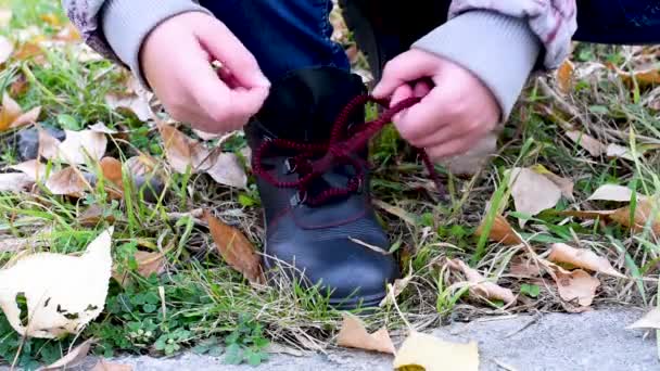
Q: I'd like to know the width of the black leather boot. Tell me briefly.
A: About 7.5 centimetres across.
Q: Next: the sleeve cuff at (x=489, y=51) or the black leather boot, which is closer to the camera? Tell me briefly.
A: The sleeve cuff.
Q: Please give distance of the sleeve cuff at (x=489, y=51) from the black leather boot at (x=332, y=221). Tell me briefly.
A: Estimated: 19.4 centimetres.
